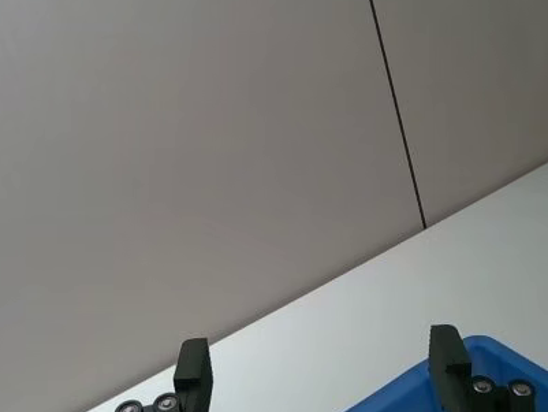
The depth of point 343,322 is 51.9 centimetres.
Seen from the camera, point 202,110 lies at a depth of 49.5 centimetres.
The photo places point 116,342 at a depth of 50.8 centimetres.
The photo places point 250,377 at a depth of 48.6 centimetres.
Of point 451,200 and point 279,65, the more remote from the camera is point 451,200.
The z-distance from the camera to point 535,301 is 46.9 centimetres.
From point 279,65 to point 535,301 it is 31.9 centimetres.
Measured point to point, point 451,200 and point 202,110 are 33.2 centimetres apart.
